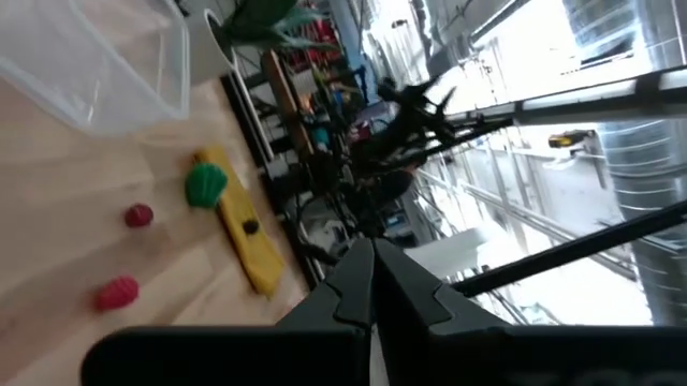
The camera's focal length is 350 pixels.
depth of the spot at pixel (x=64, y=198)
25.3 cm

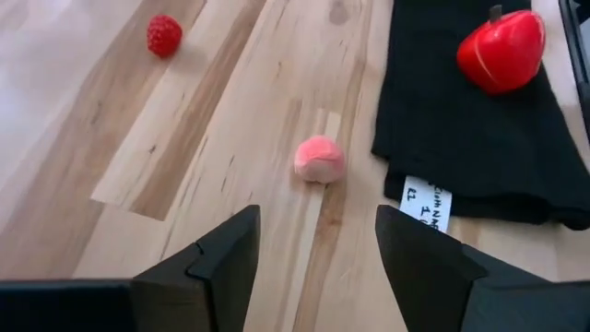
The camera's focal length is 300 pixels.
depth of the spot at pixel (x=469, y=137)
23.4 cm

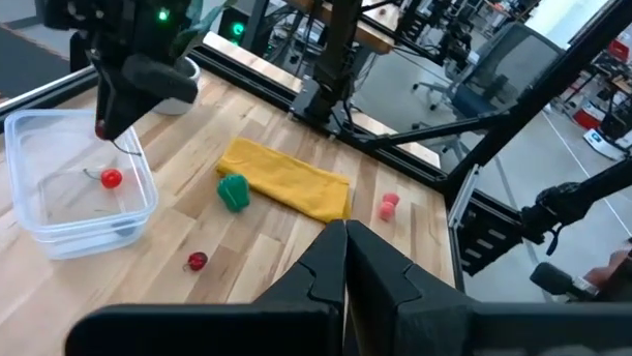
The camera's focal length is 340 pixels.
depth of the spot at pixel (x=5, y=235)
36.3 cm

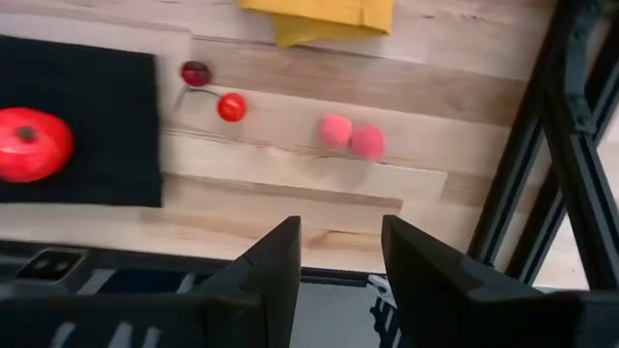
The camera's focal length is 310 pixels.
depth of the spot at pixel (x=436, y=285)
6.8 cm

